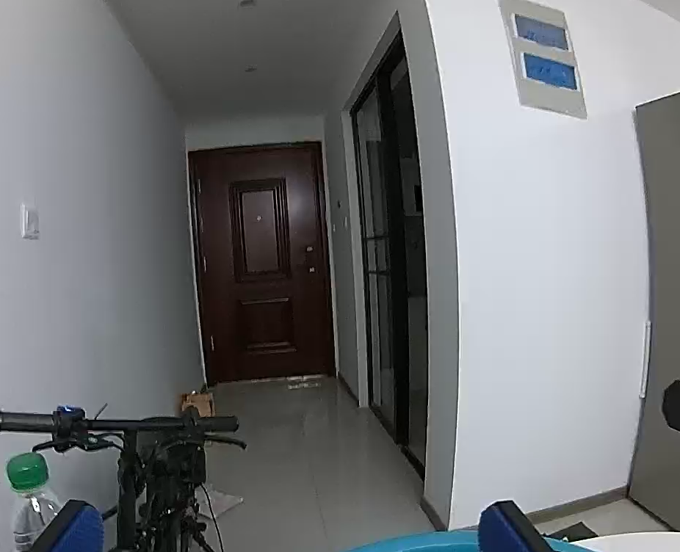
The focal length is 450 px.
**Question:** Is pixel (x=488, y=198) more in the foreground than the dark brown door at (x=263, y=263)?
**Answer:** Yes

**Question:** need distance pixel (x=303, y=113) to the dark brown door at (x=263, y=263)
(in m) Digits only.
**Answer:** 1.458

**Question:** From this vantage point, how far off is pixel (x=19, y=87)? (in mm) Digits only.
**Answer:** 929

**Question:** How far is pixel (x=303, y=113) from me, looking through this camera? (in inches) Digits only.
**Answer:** 157.8

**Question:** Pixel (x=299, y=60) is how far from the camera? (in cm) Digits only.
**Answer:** 285.7

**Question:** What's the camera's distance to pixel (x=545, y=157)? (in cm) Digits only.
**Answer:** 151.2

